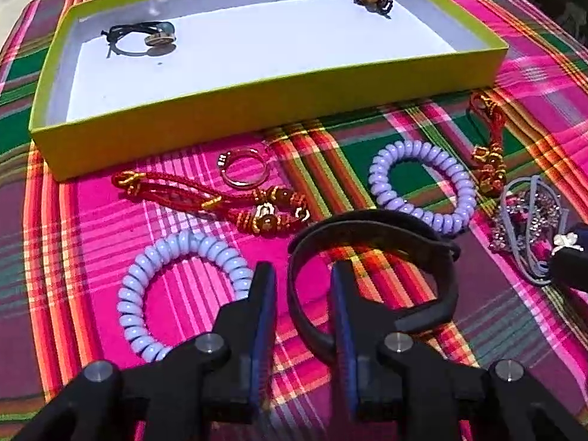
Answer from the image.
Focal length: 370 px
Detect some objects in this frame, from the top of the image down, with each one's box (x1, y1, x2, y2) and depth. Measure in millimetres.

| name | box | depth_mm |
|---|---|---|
| black cord bracelet | [101, 21, 176, 56] | 222 |
| red braided bracelet | [466, 92, 506, 197] | 171 |
| purple coil hair tie | [369, 140, 476, 236] | 177 |
| gold ring | [217, 147, 270, 190] | 170 |
| red braided bracelet | [112, 170, 310, 236] | 154 |
| black wristband | [287, 209, 460, 364] | 138 |
| light blue coil hair tie | [117, 230, 253, 362] | 120 |

